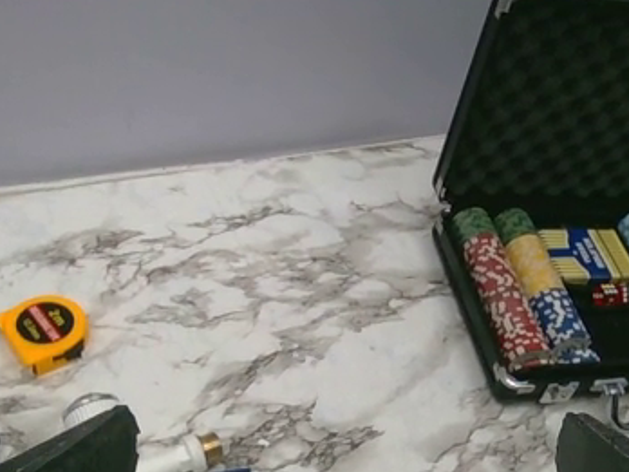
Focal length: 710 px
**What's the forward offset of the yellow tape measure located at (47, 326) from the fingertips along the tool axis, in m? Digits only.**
0.261

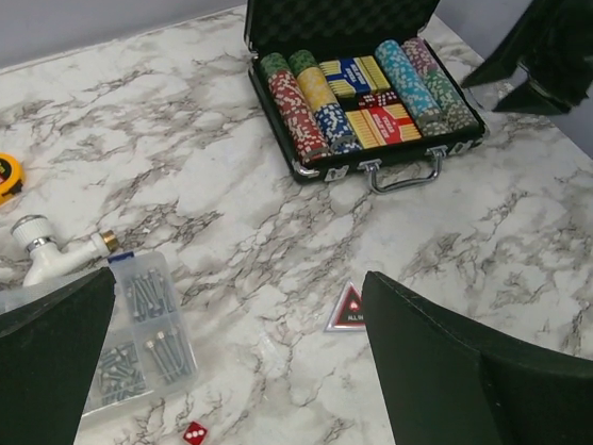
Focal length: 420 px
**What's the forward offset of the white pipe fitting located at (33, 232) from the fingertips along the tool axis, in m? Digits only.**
0.190

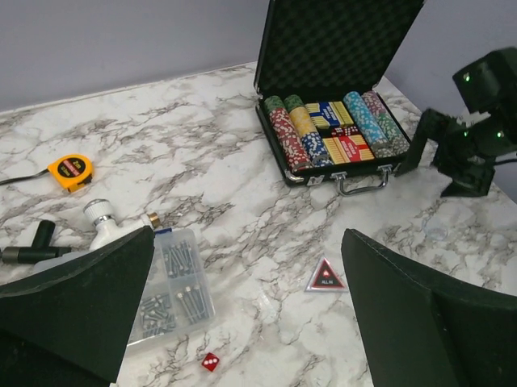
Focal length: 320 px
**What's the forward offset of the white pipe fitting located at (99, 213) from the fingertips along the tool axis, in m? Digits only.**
0.190

